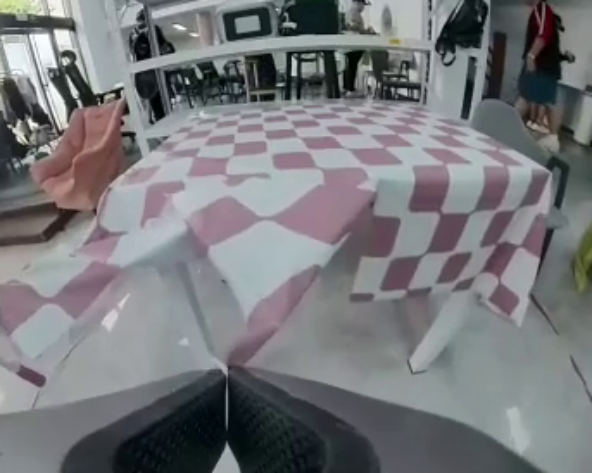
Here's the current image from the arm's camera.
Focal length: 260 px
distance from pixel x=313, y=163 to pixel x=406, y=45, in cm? 126.8 cm
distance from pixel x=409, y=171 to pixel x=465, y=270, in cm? 29.0 cm
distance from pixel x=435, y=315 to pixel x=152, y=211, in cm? 118.2 cm
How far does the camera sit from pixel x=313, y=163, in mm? 412 mm
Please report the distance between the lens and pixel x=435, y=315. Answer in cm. 110.4 cm
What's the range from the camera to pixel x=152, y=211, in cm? 35.6 cm
